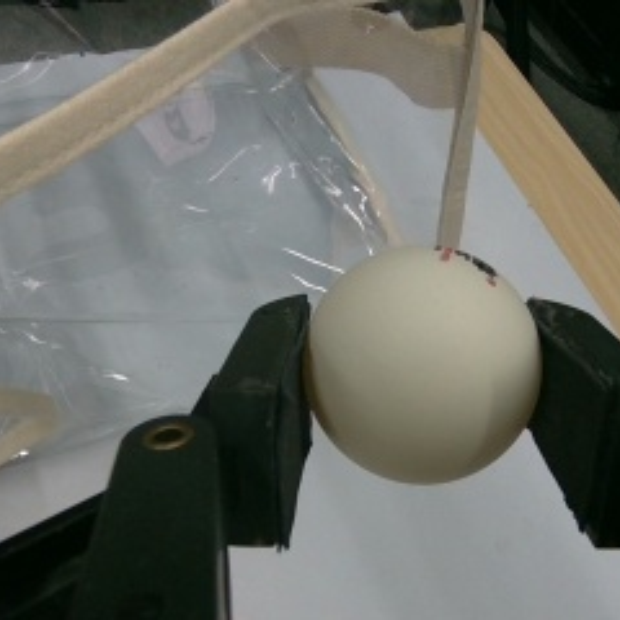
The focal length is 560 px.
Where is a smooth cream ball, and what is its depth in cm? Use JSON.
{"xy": [422, 342], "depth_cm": 7.9}
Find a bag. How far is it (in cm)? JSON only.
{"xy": [99, 184], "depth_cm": 32.5}
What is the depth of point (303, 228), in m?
0.342
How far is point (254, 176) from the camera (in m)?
0.352
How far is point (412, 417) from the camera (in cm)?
7.9
